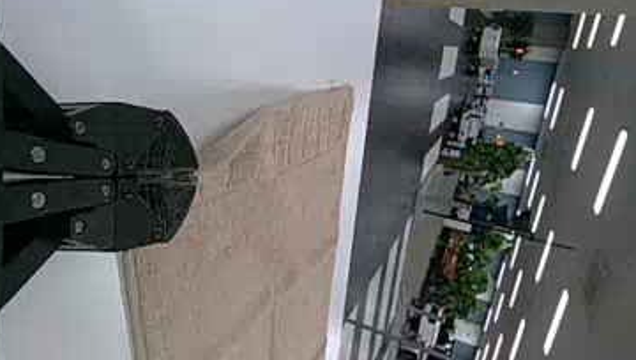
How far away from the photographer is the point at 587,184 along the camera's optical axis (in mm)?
6526

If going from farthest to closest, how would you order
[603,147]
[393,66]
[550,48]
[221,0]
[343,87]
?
[550,48]
[603,147]
[393,66]
[343,87]
[221,0]

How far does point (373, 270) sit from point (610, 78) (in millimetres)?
5578

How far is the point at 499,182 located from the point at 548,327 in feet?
10.855

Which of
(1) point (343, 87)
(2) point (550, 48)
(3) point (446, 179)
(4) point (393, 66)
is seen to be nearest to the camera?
(1) point (343, 87)

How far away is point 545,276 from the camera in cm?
793.0

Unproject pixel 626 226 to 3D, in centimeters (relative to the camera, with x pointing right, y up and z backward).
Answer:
(369.6, -56.1, -448.7)

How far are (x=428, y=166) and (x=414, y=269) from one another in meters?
2.492

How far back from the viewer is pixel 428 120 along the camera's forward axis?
625.1 centimetres

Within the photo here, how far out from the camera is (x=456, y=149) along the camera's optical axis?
9255mm

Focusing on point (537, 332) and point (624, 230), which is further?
point (537, 332)

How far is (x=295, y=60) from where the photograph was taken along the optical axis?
373mm

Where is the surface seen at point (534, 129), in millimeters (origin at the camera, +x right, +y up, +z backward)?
(7840, 1828, -13636)

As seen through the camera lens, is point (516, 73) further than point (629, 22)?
Yes

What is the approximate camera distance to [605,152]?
233.25 inches

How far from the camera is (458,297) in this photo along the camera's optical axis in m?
10.558

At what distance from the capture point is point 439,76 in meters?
6.272

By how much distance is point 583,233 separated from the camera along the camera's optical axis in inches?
236.79

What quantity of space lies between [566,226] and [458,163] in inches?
97.78

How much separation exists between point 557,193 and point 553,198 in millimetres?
202

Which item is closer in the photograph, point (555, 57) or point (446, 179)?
point (446, 179)

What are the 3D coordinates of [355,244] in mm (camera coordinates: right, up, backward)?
(393, -662, -3943)

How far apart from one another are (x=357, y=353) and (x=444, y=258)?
791.3cm
